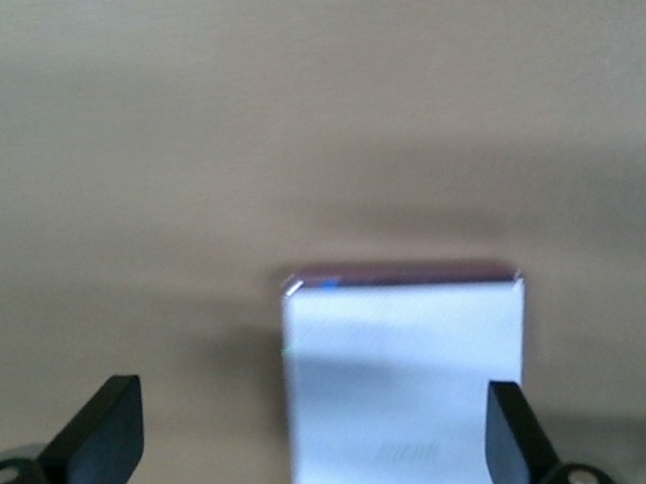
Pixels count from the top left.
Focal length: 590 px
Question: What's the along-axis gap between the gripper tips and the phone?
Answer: The phone: 2.9 centimetres.

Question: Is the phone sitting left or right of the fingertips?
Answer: Right!

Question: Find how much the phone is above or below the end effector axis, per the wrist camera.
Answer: Jog 0.1 centimetres up.

